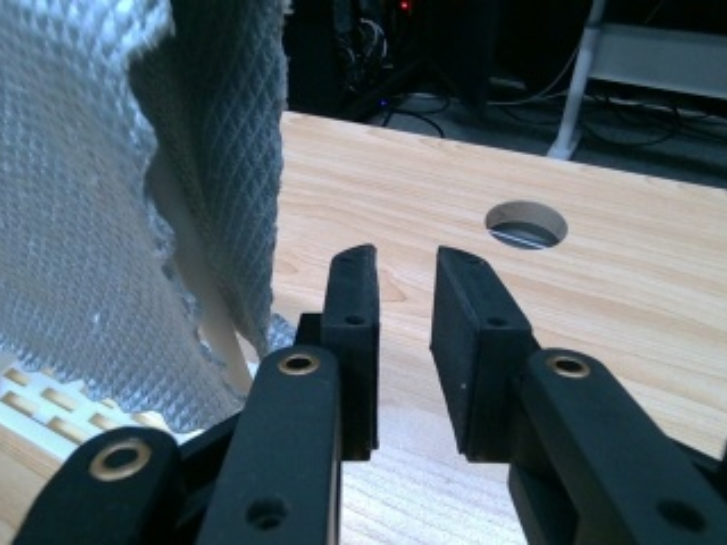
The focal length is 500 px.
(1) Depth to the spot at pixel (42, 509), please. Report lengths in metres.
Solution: 0.049 m
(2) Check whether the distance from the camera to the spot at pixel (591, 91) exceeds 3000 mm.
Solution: nope
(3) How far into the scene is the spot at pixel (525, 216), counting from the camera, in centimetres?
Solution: 32.1 cm
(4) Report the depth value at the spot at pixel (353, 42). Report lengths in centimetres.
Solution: 158.9 cm
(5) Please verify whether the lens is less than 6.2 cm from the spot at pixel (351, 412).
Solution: nope
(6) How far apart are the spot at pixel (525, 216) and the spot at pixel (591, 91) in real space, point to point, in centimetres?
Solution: 160.9 cm
